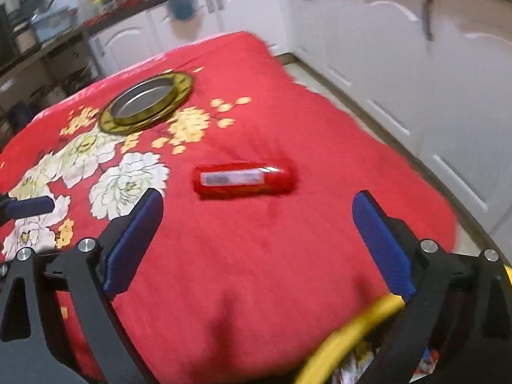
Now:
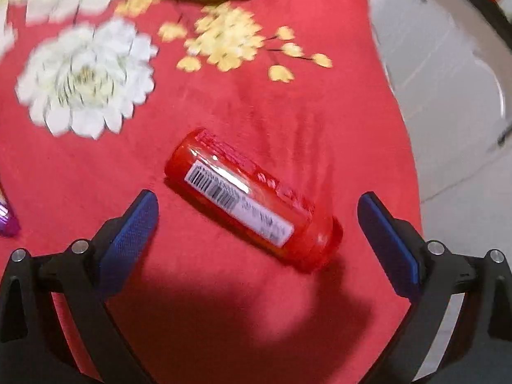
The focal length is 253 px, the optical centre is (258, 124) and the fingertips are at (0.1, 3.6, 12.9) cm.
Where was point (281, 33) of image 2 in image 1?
[214, 103]
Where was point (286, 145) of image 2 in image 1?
[246, 148]
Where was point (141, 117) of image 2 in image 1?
[171, 183]
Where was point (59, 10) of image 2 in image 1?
[87, 170]
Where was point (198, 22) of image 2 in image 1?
[169, 129]
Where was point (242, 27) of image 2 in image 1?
[193, 115]
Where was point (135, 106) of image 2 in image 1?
[165, 181]
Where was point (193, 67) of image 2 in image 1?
[181, 149]
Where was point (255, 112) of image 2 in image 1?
[222, 146]
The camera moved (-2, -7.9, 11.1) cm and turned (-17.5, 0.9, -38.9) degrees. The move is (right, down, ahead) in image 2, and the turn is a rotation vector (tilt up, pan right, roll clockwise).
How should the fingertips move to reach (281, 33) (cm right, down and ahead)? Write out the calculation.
In image 1: (214, 103)
Lens distortion: too large to triangulate
Depth ~ 21.4 cm
Right of the camera ~ 2.1 cm
Down from the camera ~ -8.1 cm
From the fingertips = (right, down, depth) - fingertips = (2.1, -8.1, 21.4) - (0.1, 3.6, 12.9) = (2.0, -11.7, 8.5) cm
Between the fingers? no
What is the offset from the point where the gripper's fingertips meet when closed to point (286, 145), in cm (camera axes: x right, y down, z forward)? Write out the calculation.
In image 1: (246, 148)
Lens distortion: small
Without the rotation = (246, 148) rotated by (17.5, -0.9, 38.9) degrees = (255, 61)
Parallax in y = 61 - 145 = -84 px
Pixels from centre = 61 - 124 = -63 px
Depth = (focal length * move down - pixels from centre * move ahead) / parallax = (253 * (-7.9) - (-63) * 11.1) / (-84) = (-1998.7 - (-699.3)) / (-84) = -1299.4 / (-84) = 15.5 cm
Right of the camera = (x - centre x) * depth / focal length = (286 - 258) * 15.5 / 253 = 1.7 cm
Down from the camera = (y - centre y) * depth / focal length = (145 - 124) * 15.5 / 253 = 1.3 cm
From the fingertips = (right, down, depth) - fingertips = (1.7, 1.3, 15.5) - (0.1, 3.6, 12.9) = (1.6, -2.3, 2.6) cm
Between the fingers? no
